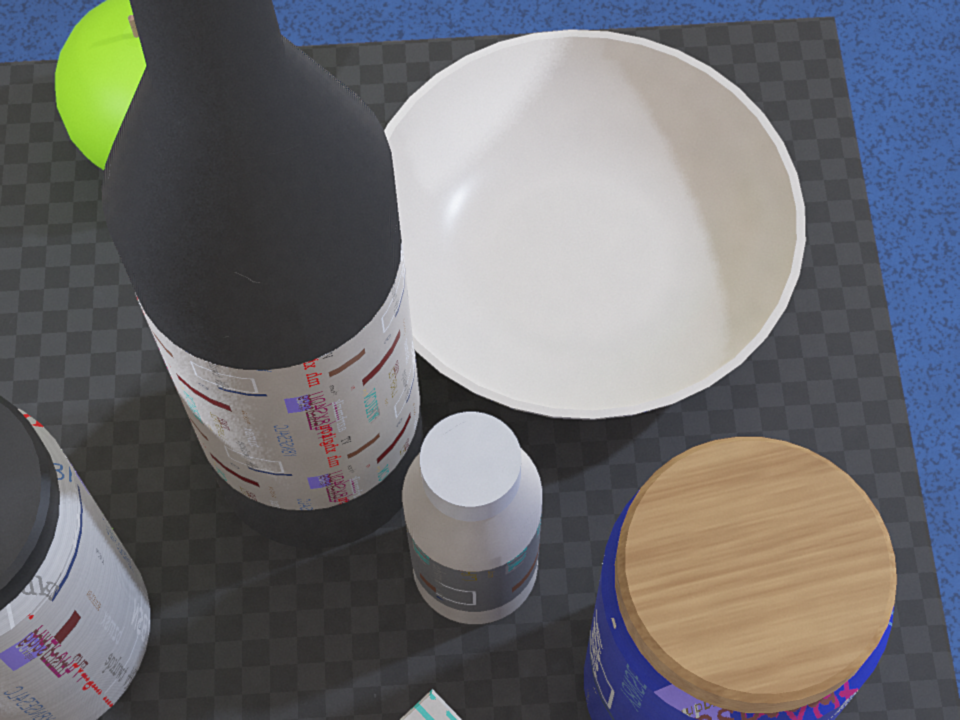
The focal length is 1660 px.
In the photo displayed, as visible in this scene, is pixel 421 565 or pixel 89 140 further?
pixel 89 140

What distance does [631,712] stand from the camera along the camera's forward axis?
1.581ft

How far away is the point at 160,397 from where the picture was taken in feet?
1.993

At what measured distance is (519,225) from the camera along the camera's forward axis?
0.632 m

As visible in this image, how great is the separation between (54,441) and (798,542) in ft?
0.696

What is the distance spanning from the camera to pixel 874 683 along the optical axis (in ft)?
1.837

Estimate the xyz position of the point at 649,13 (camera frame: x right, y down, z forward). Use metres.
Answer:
(0.177, -0.363, 1.734)

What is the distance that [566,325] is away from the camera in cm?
61.4

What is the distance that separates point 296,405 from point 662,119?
0.762 feet

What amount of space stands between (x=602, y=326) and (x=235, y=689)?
0.186m

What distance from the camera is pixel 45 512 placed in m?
0.449

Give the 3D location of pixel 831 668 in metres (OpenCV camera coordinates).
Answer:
(0.091, 0.080, 0.428)

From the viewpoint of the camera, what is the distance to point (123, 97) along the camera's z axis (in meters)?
0.591

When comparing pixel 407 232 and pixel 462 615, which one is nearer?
pixel 462 615

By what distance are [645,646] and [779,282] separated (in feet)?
0.643

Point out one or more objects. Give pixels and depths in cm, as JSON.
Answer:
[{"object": "bowl", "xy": [591, 223], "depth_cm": 63.2}, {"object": "jar", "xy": [740, 590], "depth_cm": 43.8}]

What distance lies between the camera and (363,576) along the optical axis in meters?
0.578

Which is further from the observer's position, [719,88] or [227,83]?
[719,88]
